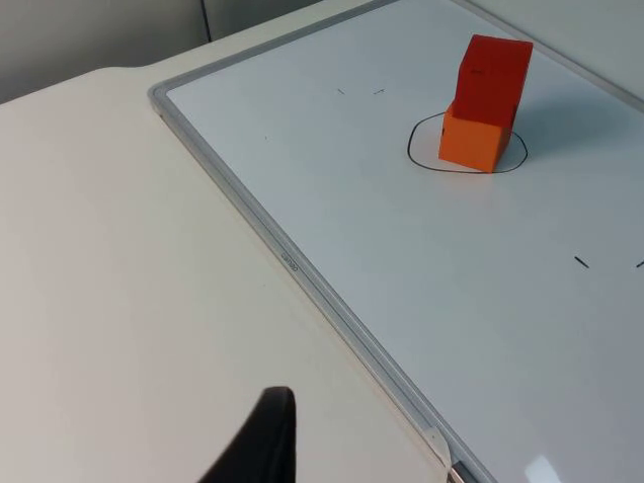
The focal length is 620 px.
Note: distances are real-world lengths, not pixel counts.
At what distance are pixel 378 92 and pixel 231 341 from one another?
31.7cm

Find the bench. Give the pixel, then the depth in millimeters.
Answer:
(110, 261), 515 millimeters

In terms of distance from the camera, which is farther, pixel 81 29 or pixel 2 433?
pixel 81 29

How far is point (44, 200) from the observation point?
0.569m

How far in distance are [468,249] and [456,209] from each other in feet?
0.149

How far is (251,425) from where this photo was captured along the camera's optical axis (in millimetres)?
94

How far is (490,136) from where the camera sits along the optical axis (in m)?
0.522

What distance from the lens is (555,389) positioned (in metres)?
0.414

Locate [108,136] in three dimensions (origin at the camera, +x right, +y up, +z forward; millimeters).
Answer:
(-212, 105, 625)

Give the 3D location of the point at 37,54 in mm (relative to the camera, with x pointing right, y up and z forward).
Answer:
(-318, 210, 707)

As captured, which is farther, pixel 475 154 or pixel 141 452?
pixel 475 154

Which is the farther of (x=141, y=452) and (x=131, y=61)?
(x=131, y=61)

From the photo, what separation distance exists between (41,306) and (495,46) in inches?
16.26

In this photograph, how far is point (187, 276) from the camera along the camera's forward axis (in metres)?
0.500

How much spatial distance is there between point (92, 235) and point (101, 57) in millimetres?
306

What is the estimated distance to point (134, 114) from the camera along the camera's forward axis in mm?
647

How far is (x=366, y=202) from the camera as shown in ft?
1.767

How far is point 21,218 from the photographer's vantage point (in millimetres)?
555
